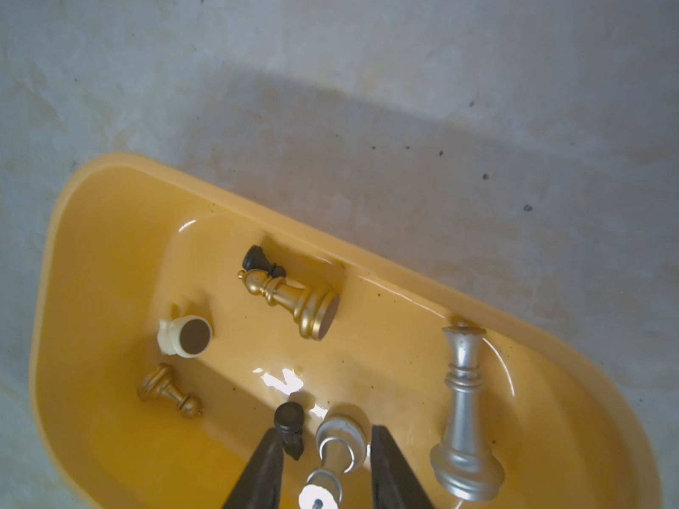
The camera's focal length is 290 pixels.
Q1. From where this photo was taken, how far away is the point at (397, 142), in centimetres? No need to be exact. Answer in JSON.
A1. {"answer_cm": 15}

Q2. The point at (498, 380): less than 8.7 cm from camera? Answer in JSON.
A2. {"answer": false}

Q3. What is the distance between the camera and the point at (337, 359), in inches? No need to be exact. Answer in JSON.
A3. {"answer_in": 6}

